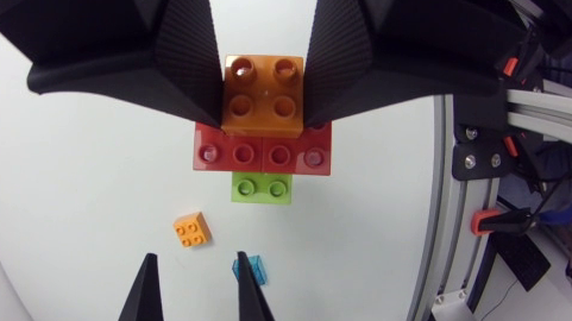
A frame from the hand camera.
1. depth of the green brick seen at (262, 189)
Roughly 14.3 cm
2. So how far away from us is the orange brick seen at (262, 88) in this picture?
Roughly 10.5 cm
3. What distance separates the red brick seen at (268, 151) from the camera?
Roughly 12.3 cm
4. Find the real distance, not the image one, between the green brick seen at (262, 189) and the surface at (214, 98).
Roughly 6.6 cm
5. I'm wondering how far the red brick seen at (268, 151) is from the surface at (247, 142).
Roughly 1.0 cm
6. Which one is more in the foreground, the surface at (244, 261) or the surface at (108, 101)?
The surface at (244, 261)
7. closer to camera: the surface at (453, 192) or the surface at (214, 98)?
The surface at (214, 98)
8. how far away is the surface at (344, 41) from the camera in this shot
Roughly 5.9 cm
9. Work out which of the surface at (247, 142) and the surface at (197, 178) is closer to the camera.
The surface at (247, 142)
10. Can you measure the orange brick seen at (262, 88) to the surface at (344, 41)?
Roughly 5.2 cm
